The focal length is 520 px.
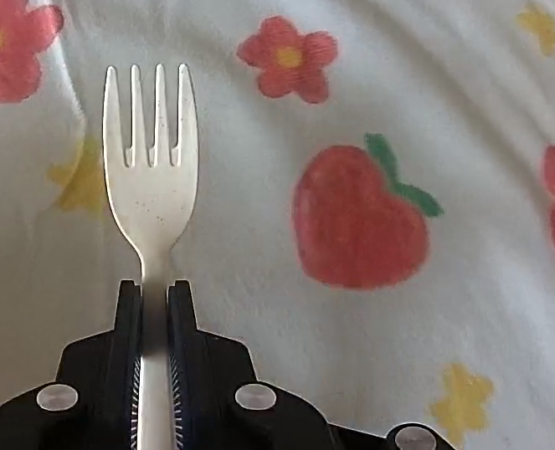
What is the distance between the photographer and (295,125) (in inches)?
6.67

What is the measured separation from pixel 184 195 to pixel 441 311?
93 mm

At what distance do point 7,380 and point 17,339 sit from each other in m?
0.013

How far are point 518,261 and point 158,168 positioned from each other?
13.2 cm

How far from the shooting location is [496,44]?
0.654 ft

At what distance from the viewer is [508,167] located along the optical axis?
18.4cm

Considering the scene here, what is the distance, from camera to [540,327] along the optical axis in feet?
0.562

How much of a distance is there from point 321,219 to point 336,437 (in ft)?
0.302

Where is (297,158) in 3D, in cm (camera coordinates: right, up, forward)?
(0.7, 2.1, 16.7)

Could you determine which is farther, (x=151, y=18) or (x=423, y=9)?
(x=423, y=9)

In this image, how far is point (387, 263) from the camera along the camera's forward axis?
165mm

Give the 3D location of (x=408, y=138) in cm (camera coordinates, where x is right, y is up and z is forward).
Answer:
(4.7, 2.9, 17.7)

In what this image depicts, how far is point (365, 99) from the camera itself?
0.178 metres

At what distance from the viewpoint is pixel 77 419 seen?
2.94 inches

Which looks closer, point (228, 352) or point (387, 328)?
point (228, 352)

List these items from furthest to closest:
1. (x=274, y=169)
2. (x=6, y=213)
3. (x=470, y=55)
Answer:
1. (x=470, y=55)
2. (x=274, y=169)
3. (x=6, y=213)

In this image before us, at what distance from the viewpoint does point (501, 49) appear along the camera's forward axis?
0.653 ft

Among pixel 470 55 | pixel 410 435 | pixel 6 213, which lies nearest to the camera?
pixel 410 435

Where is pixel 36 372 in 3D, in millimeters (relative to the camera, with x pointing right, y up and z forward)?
(-68, -45, 134)

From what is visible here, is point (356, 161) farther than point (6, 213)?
Yes

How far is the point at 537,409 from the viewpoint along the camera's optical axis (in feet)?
0.538

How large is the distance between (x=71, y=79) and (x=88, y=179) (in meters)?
0.037

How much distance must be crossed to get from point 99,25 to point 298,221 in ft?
0.319
